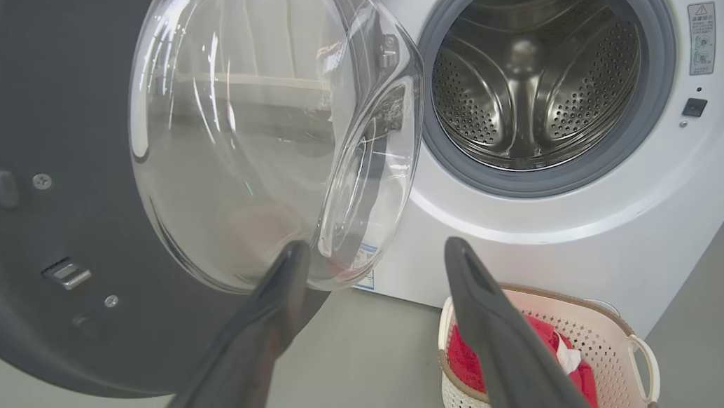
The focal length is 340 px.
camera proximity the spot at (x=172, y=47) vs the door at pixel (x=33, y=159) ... the door at pixel (x=33, y=159)
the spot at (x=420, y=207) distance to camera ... 580 millimeters
